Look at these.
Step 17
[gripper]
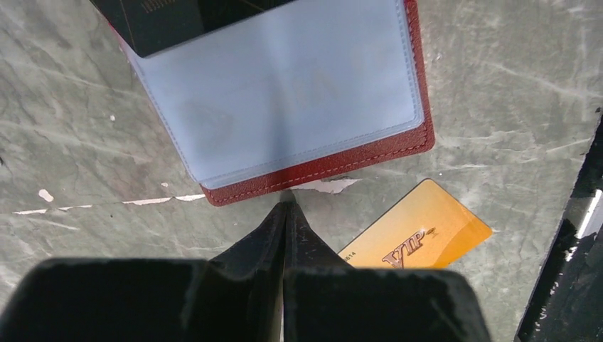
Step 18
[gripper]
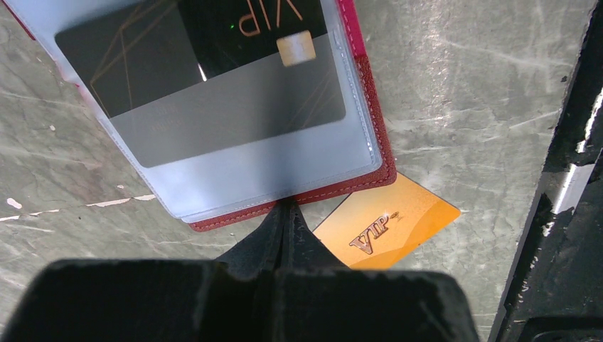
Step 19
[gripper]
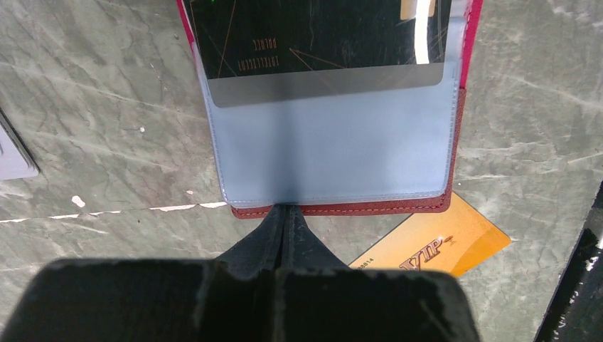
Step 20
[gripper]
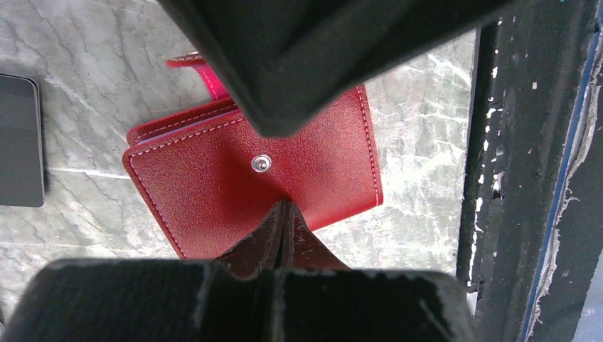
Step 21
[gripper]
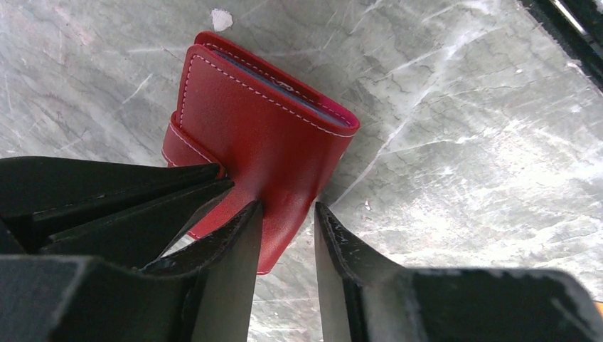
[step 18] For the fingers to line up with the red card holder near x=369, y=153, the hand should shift 0.032 m to the right.
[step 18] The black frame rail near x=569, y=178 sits 0.130 m from the gripper's fingertips.
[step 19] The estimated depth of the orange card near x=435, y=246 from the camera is 0.163 m.
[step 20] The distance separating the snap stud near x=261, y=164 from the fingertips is 0.028 m.
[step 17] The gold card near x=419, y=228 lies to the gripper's right.
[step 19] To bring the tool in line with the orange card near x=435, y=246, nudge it right.
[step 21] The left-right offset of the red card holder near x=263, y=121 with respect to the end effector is 0.009 m to the left.
